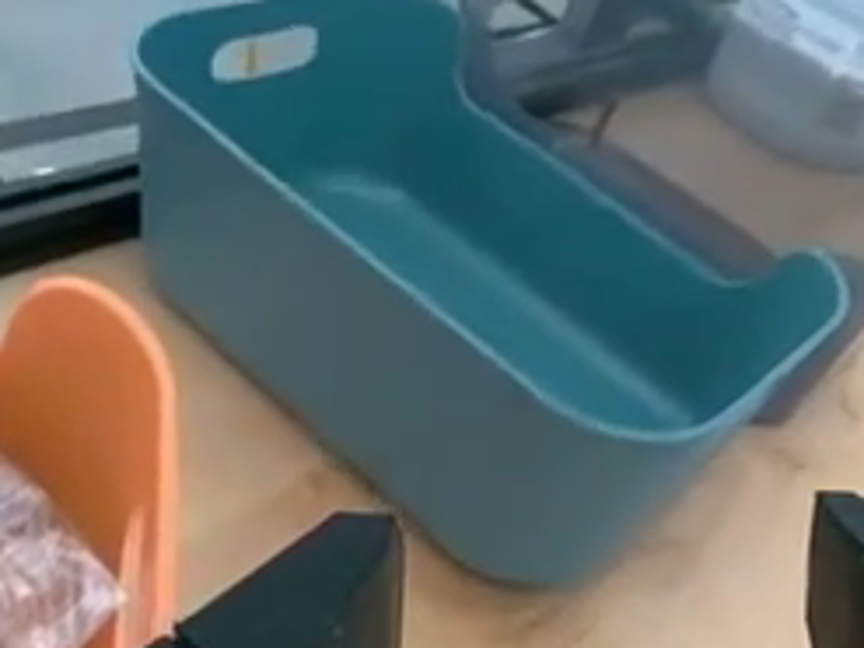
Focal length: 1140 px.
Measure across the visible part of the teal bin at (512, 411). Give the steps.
Actual size ~ 18.0 cm
Opposite edges: (138, 75), (710, 453)
Apparent size = sqrt((710 - 138)**2 + (453 - 75)**2) = 686 px
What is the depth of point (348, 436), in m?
0.32
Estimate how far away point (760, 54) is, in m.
0.50
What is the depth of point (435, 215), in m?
0.43
